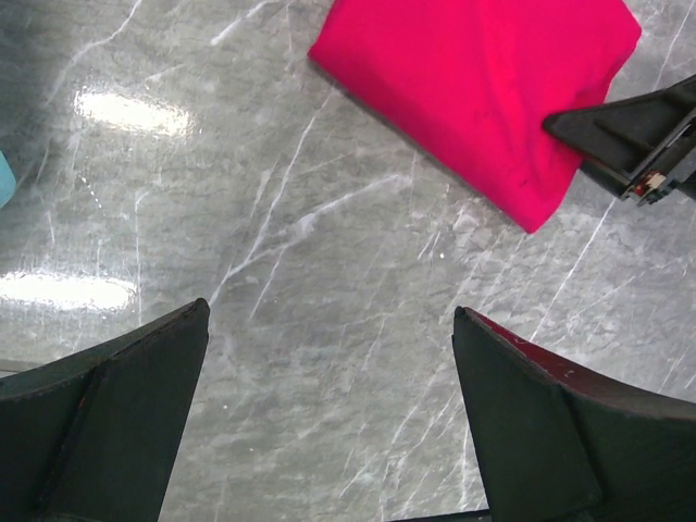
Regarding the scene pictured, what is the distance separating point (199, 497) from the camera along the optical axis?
1.066 feet

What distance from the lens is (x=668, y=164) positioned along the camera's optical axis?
0.289 meters

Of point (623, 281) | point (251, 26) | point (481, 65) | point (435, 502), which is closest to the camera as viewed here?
point (251, 26)

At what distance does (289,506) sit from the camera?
13.99 inches

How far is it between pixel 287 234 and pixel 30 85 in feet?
0.565

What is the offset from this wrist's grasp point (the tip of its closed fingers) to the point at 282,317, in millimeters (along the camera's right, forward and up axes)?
(-42, 170, -22)

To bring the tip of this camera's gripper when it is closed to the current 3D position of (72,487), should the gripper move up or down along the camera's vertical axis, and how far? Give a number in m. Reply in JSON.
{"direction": "down", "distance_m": 0.024}

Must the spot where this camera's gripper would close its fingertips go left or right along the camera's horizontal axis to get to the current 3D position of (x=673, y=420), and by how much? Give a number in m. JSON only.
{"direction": "right", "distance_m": 0.044}

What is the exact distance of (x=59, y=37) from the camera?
9.36 inches

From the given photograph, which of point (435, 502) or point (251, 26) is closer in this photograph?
point (251, 26)

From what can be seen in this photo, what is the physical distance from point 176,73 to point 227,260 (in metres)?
0.123

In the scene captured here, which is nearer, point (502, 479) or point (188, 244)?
point (502, 479)

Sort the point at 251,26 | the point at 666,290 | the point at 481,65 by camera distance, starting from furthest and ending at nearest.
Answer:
the point at 666,290 → the point at 481,65 → the point at 251,26

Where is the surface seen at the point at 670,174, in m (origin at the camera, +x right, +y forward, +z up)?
(0.218, 0.284, 0.060)

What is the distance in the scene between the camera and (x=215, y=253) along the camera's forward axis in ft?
0.960

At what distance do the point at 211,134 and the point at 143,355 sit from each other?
0.208 meters

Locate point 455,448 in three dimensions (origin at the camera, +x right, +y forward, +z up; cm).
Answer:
(10.5, 40.8, -17.8)

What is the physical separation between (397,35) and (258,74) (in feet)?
0.306

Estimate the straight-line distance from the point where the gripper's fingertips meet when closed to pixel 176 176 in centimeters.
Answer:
17.8

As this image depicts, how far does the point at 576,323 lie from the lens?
0.433 metres

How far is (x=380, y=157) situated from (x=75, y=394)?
0.275 meters

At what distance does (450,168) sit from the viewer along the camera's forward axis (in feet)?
1.061

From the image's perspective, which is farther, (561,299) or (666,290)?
(666,290)

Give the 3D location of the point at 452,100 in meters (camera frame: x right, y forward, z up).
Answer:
(0.072, 0.288, 0.111)

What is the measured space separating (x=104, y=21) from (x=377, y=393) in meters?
0.324

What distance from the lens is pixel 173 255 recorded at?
28.3 centimetres

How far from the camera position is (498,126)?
1.000ft
